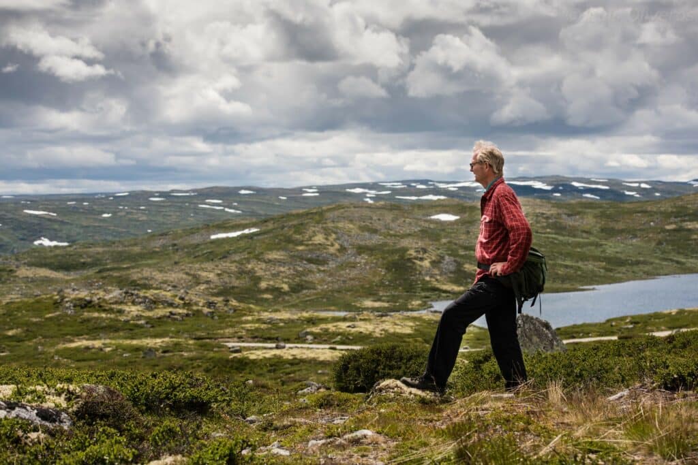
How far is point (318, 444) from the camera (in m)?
8.820
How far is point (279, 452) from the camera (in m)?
8.469
